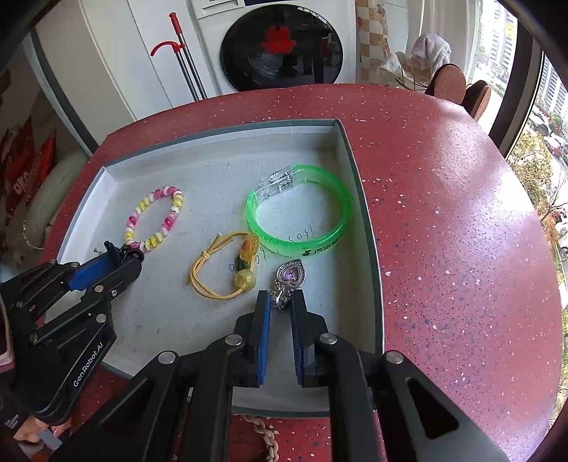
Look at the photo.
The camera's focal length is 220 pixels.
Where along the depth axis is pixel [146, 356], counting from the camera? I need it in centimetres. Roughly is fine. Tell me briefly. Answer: The z-distance from the camera to pixel [146, 356] is 12cm.
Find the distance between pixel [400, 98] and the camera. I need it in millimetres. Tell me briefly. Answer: Measured from the camera, pixel [400, 98] is 246mm away.
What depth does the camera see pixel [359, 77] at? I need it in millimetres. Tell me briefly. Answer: The camera is separated from pixel [359, 77] by 743mm.
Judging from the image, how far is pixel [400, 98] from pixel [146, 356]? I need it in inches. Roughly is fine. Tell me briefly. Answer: In the real scene, pixel [400, 98] and pixel [146, 356] are separated by 17in, point to point.
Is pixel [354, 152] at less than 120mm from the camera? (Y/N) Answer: N
